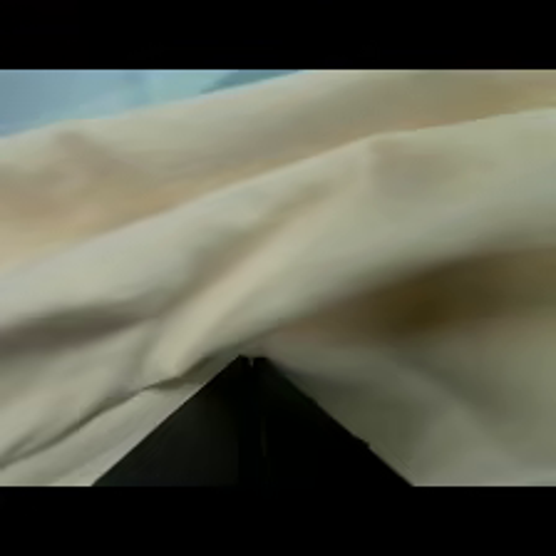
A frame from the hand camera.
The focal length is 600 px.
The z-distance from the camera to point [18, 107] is 16cm.
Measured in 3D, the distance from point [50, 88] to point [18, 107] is 1cm.
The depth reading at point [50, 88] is 16cm.
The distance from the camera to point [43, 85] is 16cm.
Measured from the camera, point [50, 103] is 17cm away.
